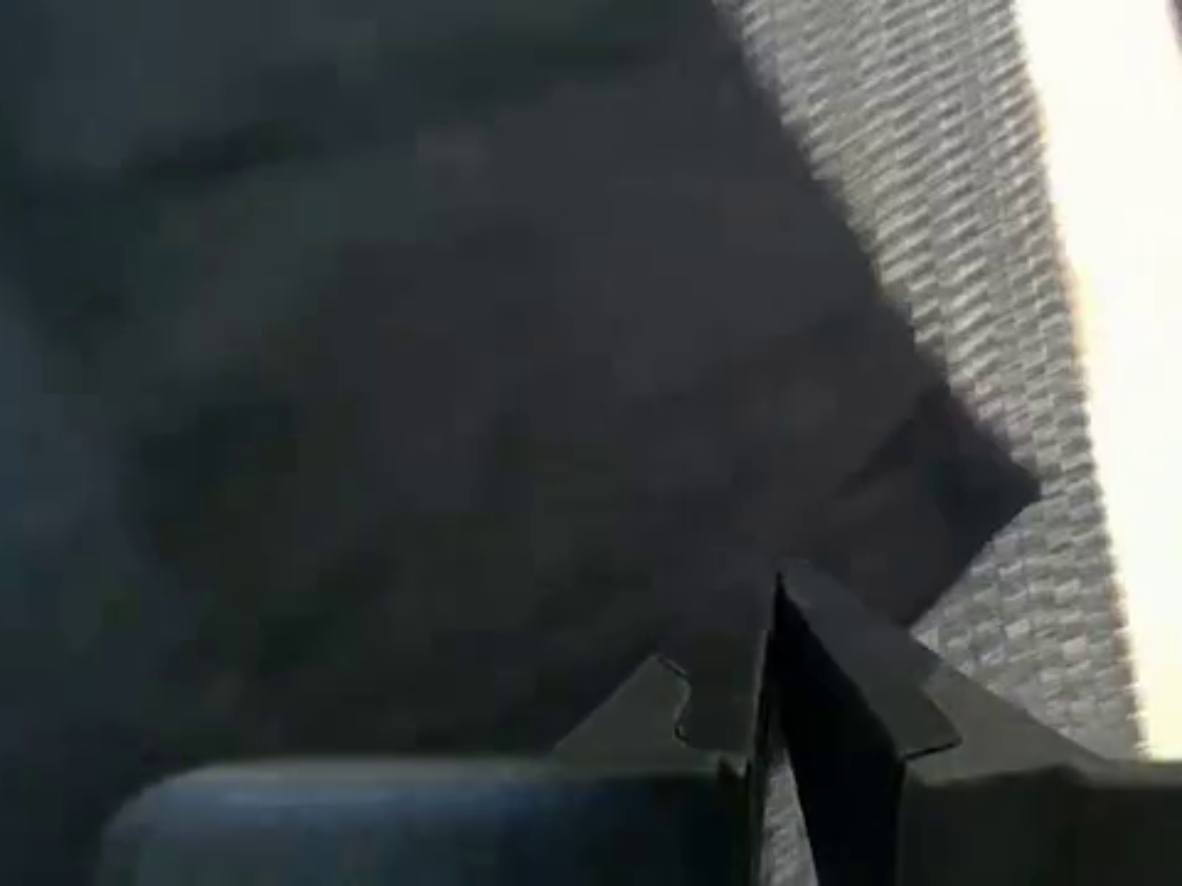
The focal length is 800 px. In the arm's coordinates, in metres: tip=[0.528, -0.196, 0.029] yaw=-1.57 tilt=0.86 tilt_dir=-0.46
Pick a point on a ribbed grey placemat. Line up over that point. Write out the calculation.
Ribbed grey placemat: pixel (892, 72)
Spot straight below the gripper: (731, 605)
Error right in the picture ≈ 0.035 m
Error up in the picture ≈ 0.116 m
Picture right, in the arm's axes = (cos(yaw), sin(yaw)) = (cos(-1.57), sin(-1.57)) = (0.001, -1.000)
Picture up, in the arm's axes = (-sin(yaw), cos(yaw)) = (1.000, 0.001)
Move = error right · picture right + error up · picture up = 0.035 · (0.001, -1.000) + 0.116 · (1.000, 0.001) = (0.116, -0.035) m
Target = tip + move = (0.528, -0.196) + (0.116, -0.035) = (0.644, -0.231) m
Distance to move = √(0.116² + (-0.035)²) = 0.121 m
Lined up to begin with (within 0.02 m)? 0.121 ≥ 0.02, so no
